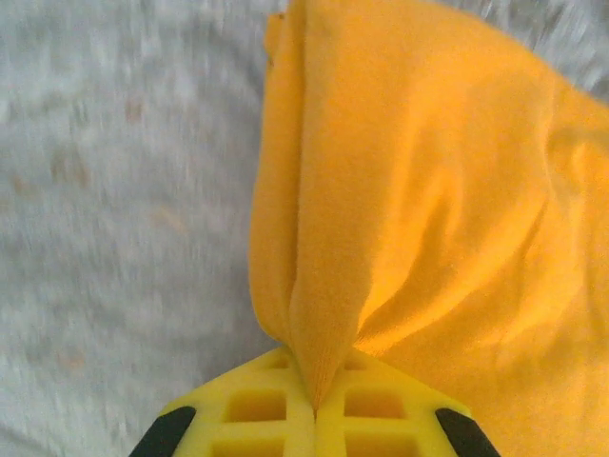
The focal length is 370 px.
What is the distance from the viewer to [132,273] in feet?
0.472

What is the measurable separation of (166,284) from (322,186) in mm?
75

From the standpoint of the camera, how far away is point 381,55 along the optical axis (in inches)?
5.61

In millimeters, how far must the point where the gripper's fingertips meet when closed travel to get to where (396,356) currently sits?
51

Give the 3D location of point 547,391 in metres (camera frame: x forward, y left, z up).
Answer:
(0.143, -0.093, -0.063)

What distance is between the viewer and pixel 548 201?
0.151 m

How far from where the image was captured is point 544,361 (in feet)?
0.479

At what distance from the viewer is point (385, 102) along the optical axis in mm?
139

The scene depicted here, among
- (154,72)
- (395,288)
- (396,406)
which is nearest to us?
(396,406)

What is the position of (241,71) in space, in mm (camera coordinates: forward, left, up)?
(158, 29, 67)

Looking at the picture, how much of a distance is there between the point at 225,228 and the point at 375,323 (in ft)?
0.225

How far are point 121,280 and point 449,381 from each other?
13.0 centimetres

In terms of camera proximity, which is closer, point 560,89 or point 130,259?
point 130,259

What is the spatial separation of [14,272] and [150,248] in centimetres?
5.0

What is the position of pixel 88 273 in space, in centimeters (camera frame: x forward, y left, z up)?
(14.2, 8.5, -1.7)

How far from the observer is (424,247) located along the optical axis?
0.449 feet

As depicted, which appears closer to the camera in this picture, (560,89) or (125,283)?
(125,283)

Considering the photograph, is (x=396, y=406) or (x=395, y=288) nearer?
(x=396, y=406)

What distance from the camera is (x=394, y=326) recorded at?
129mm

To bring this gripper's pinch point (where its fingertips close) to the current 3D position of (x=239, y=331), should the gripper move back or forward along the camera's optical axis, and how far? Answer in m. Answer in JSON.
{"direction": "forward", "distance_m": 0.053}

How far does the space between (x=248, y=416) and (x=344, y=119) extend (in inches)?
3.91

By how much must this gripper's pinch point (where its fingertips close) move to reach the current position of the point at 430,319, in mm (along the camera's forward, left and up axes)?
(43, -43, 2)

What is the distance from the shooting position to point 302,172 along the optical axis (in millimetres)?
118

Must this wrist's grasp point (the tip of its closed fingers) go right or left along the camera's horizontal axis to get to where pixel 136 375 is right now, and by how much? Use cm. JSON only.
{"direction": "left", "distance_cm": 6.6}

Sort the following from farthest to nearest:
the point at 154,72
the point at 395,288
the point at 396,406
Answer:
the point at 154,72 > the point at 395,288 > the point at 396,406

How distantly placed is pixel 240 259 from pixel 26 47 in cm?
12.2

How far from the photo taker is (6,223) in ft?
0.462
